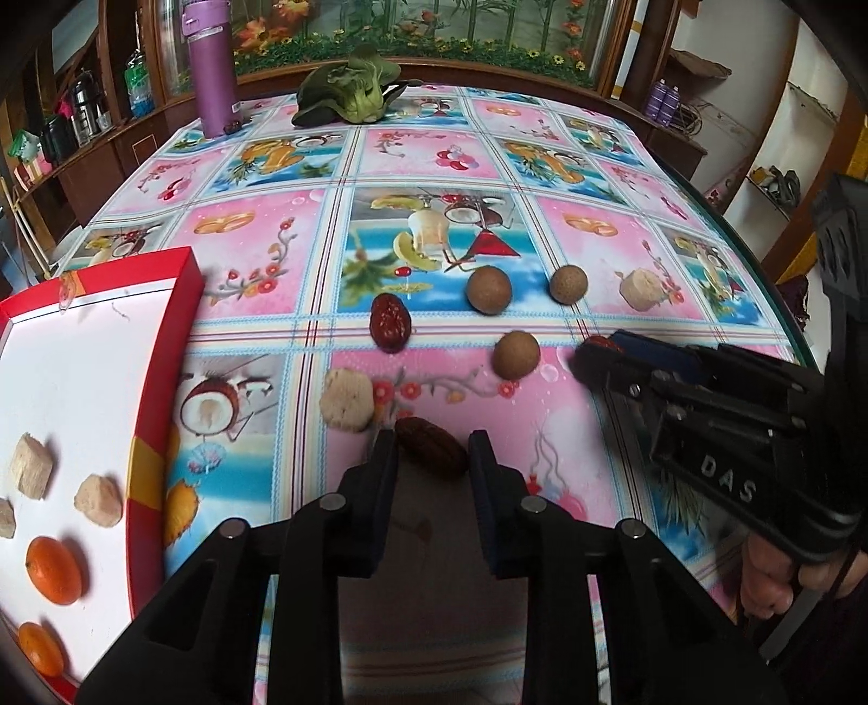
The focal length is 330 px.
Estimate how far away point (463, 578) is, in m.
0.102
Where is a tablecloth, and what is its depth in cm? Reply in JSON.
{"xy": [596, 305], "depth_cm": 18.6}
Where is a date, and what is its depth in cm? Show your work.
Location: (431, 446)
Edges: (419, 467), (442, 428)
Size in pixels = √((442 - 419)² + (467 - 428)²) = 45 px
True size ≈ 1.7 cm
Distance from the camera = focal length · true size / size in pixels = 330 · 1.7 / 45 = 12.5 cm
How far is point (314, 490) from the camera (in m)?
0.116
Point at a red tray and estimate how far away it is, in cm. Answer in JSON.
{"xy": [158, 379], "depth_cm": 11.0}
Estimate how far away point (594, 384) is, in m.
0.154
